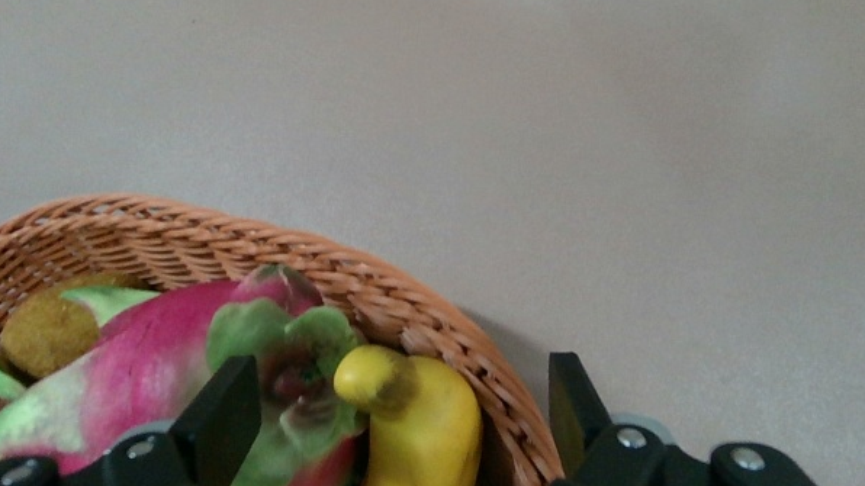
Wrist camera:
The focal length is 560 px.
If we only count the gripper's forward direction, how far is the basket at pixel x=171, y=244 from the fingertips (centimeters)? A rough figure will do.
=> 9 cm more.
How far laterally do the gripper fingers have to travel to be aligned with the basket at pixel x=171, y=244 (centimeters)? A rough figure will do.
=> Just about 11 cm to the left.
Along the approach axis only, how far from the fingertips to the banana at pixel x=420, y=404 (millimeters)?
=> Roughly 10 mm.
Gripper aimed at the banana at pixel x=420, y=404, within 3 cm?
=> Yes.
